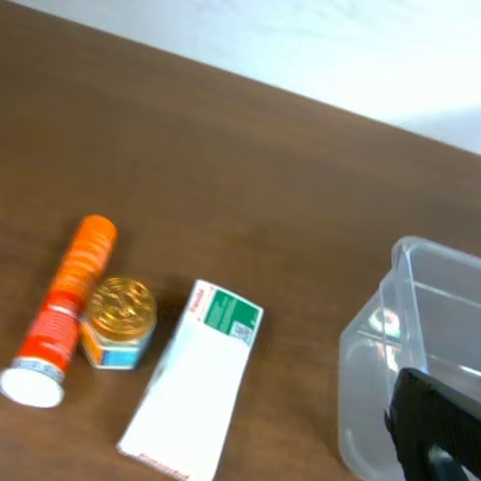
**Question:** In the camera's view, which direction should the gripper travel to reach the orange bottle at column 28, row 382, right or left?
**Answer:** left

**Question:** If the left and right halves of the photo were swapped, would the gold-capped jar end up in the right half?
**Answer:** yes

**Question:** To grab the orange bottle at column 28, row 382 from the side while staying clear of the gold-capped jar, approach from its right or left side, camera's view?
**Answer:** left

